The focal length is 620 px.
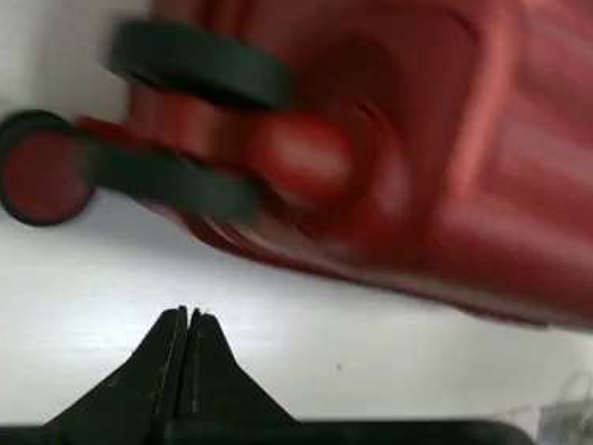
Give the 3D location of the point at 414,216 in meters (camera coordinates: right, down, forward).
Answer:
(0.032, -0.002, 0.176)

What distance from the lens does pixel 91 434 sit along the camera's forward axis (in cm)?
7.3

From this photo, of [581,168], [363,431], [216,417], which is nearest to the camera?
[363,431]

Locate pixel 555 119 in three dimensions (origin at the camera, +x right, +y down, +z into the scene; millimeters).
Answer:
(78, -31, 201)

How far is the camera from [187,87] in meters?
0.162

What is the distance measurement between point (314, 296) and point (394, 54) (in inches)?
11.88

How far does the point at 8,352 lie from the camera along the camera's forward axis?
34.1 cm

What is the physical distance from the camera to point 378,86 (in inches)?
7.20

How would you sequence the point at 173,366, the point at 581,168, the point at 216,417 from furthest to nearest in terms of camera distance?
1. the point at 581,168
2. the point at 173,366
3. the point at 216,417

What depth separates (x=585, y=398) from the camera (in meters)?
0.706

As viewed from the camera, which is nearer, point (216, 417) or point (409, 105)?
point (216, 417)

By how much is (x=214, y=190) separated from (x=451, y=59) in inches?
2.92

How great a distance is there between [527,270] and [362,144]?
0.075 m

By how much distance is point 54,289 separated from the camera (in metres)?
0.352

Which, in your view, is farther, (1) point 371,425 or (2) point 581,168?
(2) point 581,168

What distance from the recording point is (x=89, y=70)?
34.6cm

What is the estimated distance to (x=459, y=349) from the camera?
1.875ft

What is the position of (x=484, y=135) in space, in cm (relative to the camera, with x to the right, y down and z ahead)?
(5.1, -2.4, 18.0)

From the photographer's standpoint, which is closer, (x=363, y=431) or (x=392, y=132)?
(x=363, y=431)

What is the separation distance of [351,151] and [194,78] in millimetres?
48

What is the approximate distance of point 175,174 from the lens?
0.519 ft

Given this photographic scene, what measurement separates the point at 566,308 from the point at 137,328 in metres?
0.250

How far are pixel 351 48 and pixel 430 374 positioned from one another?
421mm
